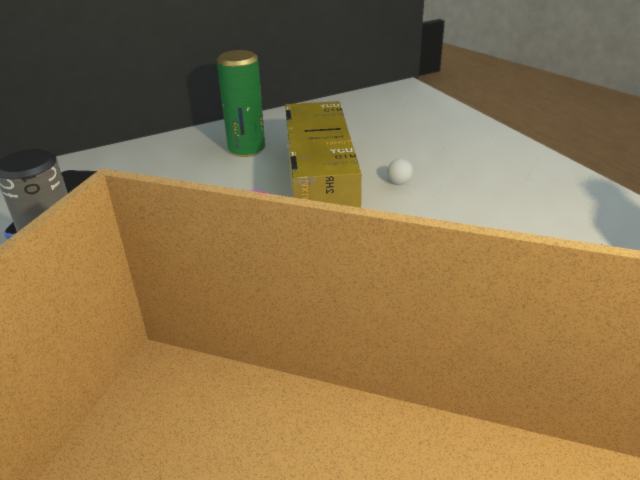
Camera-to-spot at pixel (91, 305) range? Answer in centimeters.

Maybe 44.4 cm.

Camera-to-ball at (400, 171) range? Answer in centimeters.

About 72.9 cm from the camera.

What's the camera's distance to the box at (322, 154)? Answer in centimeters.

It's roughly 67.5 cm from the lens.

